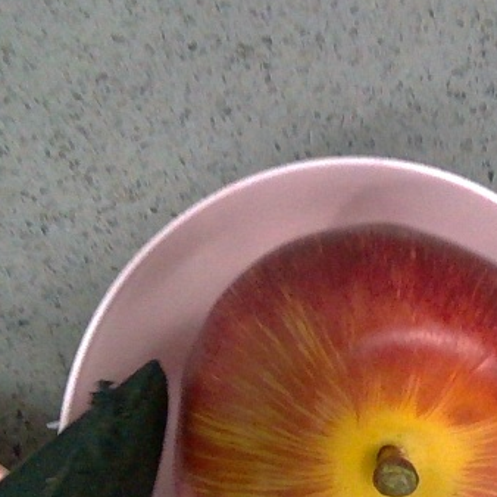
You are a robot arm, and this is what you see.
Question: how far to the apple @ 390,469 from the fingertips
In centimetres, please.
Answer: 2.1 centimetres.

